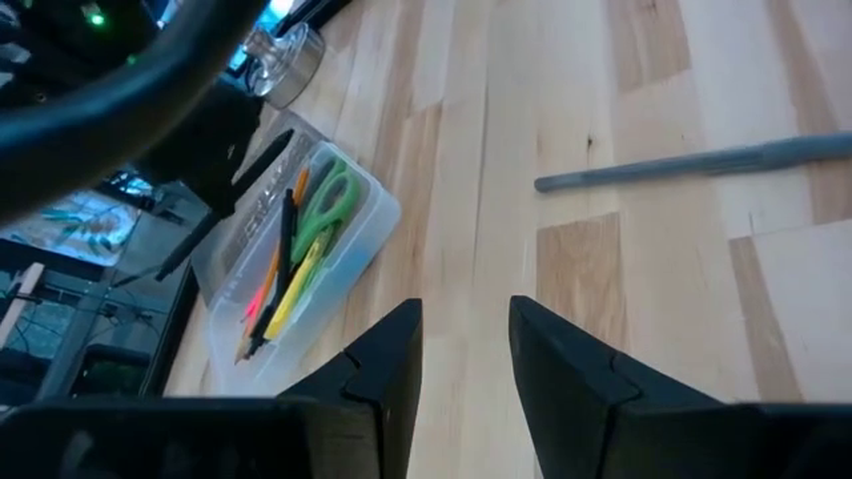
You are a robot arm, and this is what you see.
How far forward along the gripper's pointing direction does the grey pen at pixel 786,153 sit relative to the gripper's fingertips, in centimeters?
8.6cm
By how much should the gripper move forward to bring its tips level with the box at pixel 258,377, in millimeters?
178mm
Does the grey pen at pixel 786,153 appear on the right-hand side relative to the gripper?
yes
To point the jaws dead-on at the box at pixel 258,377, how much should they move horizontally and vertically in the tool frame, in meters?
0.141m left, 0.153m down
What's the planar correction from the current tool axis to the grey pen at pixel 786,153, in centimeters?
14.0cm right, 3.0cm up
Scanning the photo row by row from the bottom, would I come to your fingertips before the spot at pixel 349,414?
no
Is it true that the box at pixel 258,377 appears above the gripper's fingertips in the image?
no
